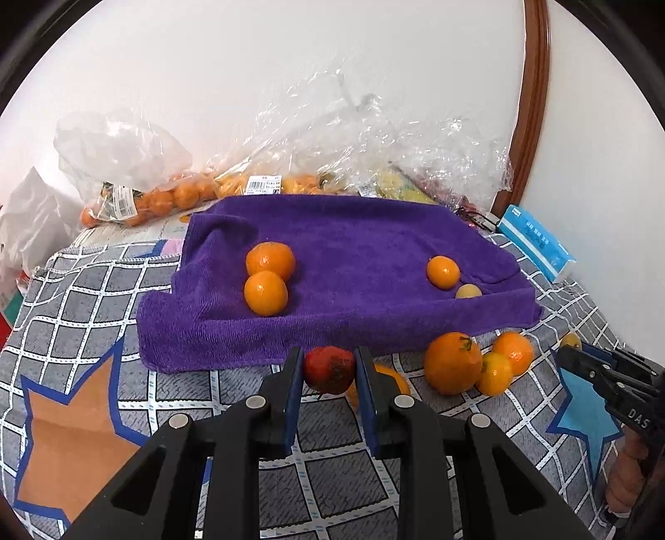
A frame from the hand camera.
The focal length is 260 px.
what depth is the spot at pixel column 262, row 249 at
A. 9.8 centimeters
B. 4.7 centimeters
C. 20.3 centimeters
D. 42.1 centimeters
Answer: C.
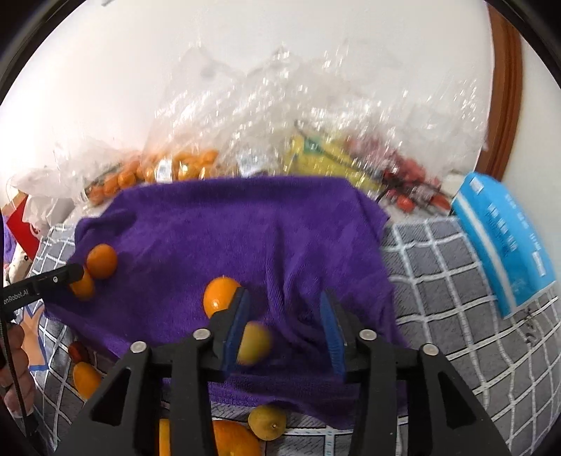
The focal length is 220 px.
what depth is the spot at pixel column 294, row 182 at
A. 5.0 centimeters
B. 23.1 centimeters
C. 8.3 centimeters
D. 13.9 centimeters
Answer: B.
